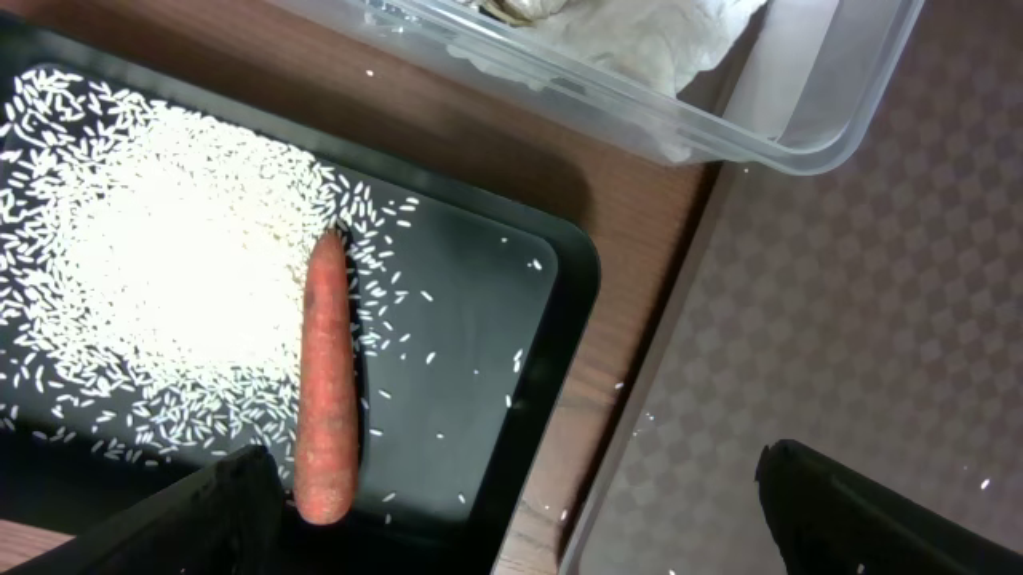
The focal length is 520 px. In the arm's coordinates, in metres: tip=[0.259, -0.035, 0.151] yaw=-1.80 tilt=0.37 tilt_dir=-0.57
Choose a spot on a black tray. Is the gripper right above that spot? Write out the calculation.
Black tray: pixel (509, 309)
Where the gripper would land: (469, 322)
Gap right in the image ≈ 0.019 m
Gap up in the image ≈ 0.006 m
Image right, in the arm's axes = (cos(yaw), sin(yaw)) = (cos(-1.80), sin(-1.80)) = (-0.227, -0.974)
Image up, in the arm's axes = (-sin(yaw), cos(yaw)) = (0.974, -0.227)
Move = gap right × image right + gap up × image up = 0.019 × (-0.227, -0.974) + 0.006 × (0.974, -0.227) = (0.002, -0.020) m
Target = tip + move = (0.259, -0.035) + (0.002, -0.020) = (0.261, -0.055) m
Distance to move = √(0.002² + (-0.020)²) = 0.02010 m
Lined up (within 0.02 m)? 0.02010 ≥ 0.02, so no
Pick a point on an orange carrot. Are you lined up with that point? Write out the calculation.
Orange carrot: pixel (328, 412)
Where the gripper would land: (469, 322)
Gap right in the image ≈ -0.063 m
Gap up in the image ≈ -0.036 m
Image right, in the arm's axes = (cos(yaw), sin(yaw)) = (cos(-1.80), sin(-1.80)) = (-0.227, -0.974)
Image up, in the arm's axes = (-sin(yaw), cos(yaw)) = (0.974, -0.227)
Move = gap right × image right + gap up × image up = -0.063 × (-0.227, -0.974) + (-0.036) × (0.974, -0.227) = (-0.021, 0.070) m
Target = tip + move = (0.259, -0.035) + (-0.021, 0.070) = (0.238, 0.035) m
Distance to move = √((-0.021)² + 0.070²) = 0.073 m
Lined up (within 0.02 m)? 0.073 ≥ 0.02, so no
